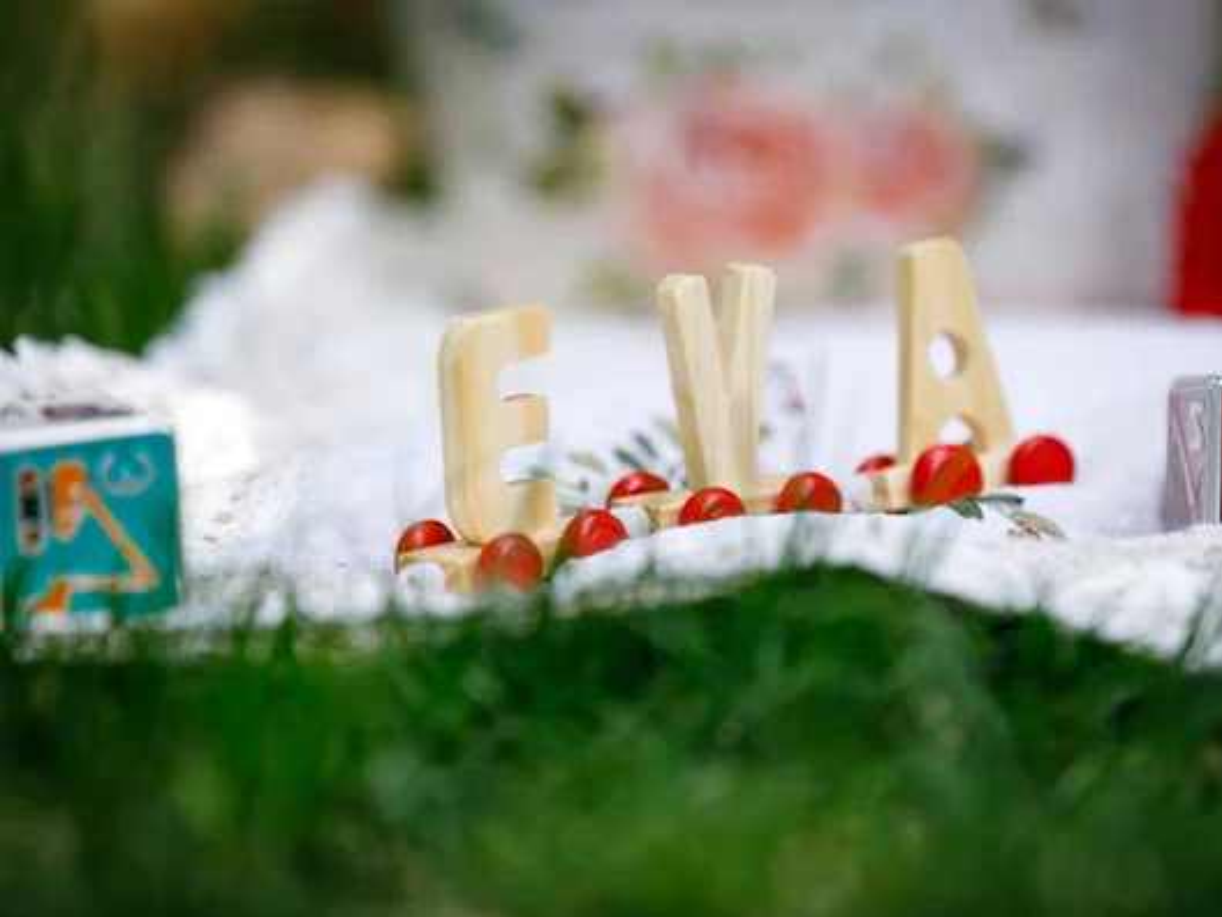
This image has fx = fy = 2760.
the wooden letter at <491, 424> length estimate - 2.4 in.
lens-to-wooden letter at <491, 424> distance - 29.9 in.
